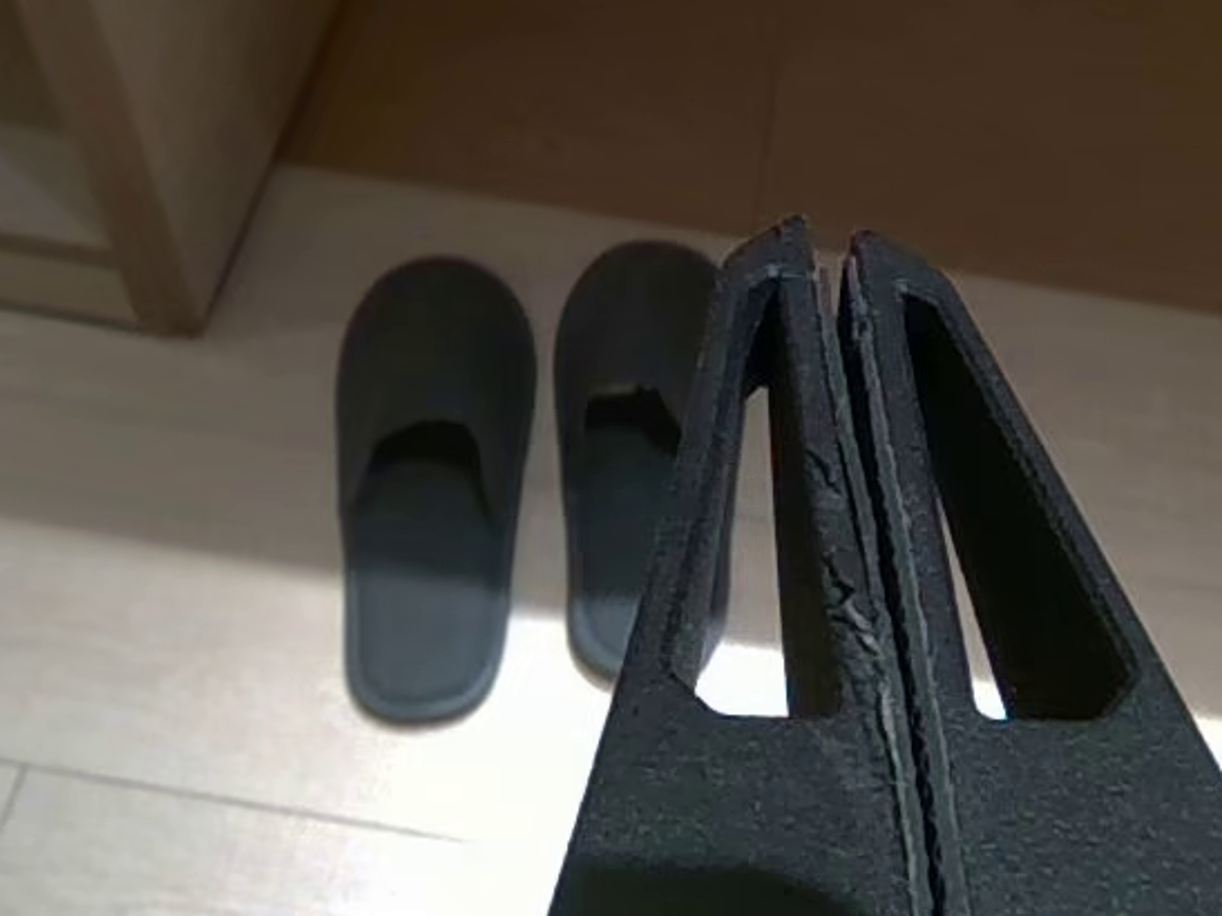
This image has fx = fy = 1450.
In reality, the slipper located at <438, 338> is ten centimetres wide.
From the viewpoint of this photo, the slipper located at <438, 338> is seventy-eight centimetres away.
